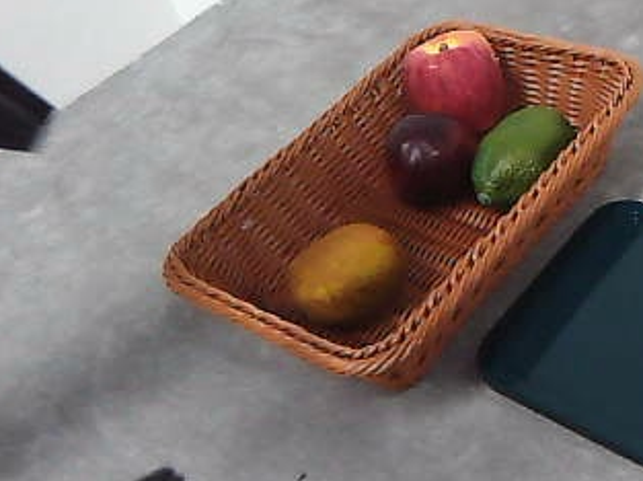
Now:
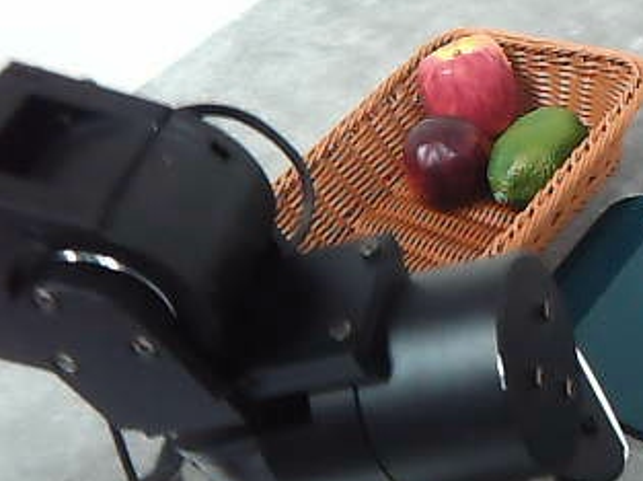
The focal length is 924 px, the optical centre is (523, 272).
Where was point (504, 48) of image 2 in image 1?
[492, 43]
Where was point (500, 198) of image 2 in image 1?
[483, 199]
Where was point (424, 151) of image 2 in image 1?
[406, 148]
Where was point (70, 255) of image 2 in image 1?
moved
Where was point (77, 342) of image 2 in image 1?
moved
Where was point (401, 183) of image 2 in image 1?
[382, 181]
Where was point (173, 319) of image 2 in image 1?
moved
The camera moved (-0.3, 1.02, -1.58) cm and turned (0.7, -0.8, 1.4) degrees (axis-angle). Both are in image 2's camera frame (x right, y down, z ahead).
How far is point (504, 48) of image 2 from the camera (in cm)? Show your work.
Match in image 1: (492, 43)
Lens distortion: small
Corrected for the turn = (492, 43) rotated by (-0.7, 0.8, -1.4) degrees = (500, 56)
Parallax in y = 56 − 48 = 8 px, too small to triangulate
Depth by eye ≈ 68.1 cm
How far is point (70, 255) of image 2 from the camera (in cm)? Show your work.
Match in image 1: it moved, so can't triangulate
Depth by eye ≈ 20.3 cm
